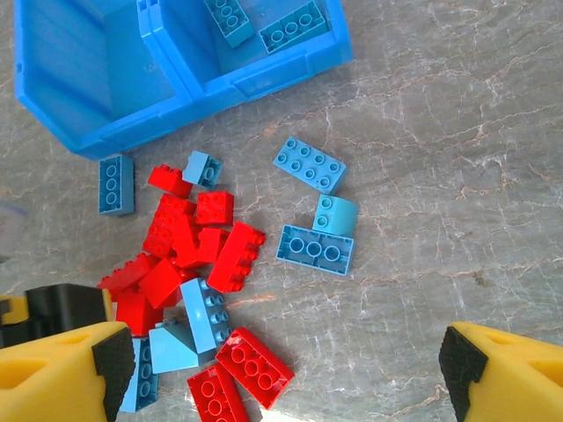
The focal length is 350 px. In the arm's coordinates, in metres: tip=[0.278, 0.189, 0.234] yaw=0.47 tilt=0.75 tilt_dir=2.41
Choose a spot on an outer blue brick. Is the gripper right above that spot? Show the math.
Outer blue brick: pixel (302, 160)
Spot straight below the gripper: (367, 304)
Error right in the image ≈ -0.051 m
Error up in the image ≈ 0.130 m
Image right, in the arm's axes = (cos(yaw), sin(yaw)) = (cos(0.47), sin(0.47)) = (0.892, 0.453)
Image up, in the arm's axes = (-sin(yaw), cos(yaw)) = (-0.453, 0.892)
Move = error right · image right + error up · image up = -0.051 · (0.892, 0.453) + 0.130 · (-0.453, 0.892) = (-0.104, 0.093) m
Goal = tip + move = (0.278, 0.189) + (-0.104, 0.093) = (0.174, 0.282) m
Length of the move = √((-0.104)² + 0.093²) = 0.140 m
Lined up (within 0.02 m)? 0.140 ≥ 0.02, so no
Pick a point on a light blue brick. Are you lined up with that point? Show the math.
Light blue brick: pixel (116, 201)
Spot straight below the gripper: (367, 304)
Error right in the image ≈ -0.259 m
Error up in the image ≈ 0.106 m
Image right, in the arm's axes = (cos(yaw), sin(yaw)) = (cos(0.47), sin(0.47)) = (0.892, 0.453)
Image up, in the arm's axes = (-sin(yaw), cos(yaw)) = (-0.453, 0.892)
Move = error right · image right + error up · image up = -0.259 · (0.892, 0.453) + 0.106 · (-0.453, 0.892) = (-0.279, -0.023) m
Goal = tip + move = (0.278, 0.189) + (-0.279, -0.023) = (-0.001, 0.166) m
Length of the move = √((-0.279)² + (-0.023)²) = 0.280 m
Lined up (within 0.02 m)? 0.280 ≥ 0.02, so no
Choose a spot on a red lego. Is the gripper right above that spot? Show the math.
Red lego: pixel (249, 360)
Spot straight below the gripper: (367, 304)
Error right in the image ≈ -0.099 m
Error up in the image ≈ -0.047 m
Image right, in the arm's axes = (cos(yaw), sin(yaw)) = (cos(0.47), sin(0.47)) = (0.892, 0.453)
Image up, in the arm's axes = (-sin(yaw), cos(yaw)) = (-0.453, 0.892)
Move = error right · image right + error up · image up = -0.099 · (0.892, 0.453) + (-0.047) · (-0.453, 0.892) = (-0.067, -0.087) m
Goal = tip + move = (0.278, 0.189) + (-0.067, -0.087) = (0.211, 0.102) m
Length of the move = √((-0.067)² + (-0.087)²) = 0.110 m
Lined up (within 0.02 m)? 0.110 ≥ 0.02, so no
